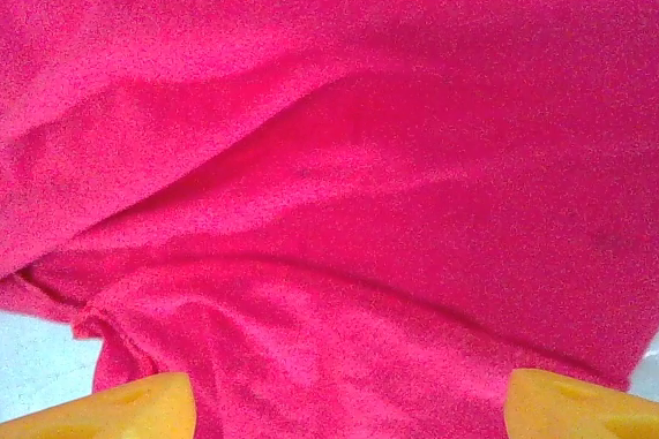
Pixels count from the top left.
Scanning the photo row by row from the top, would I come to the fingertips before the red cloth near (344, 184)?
no
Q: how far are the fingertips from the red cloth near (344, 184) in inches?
2.8
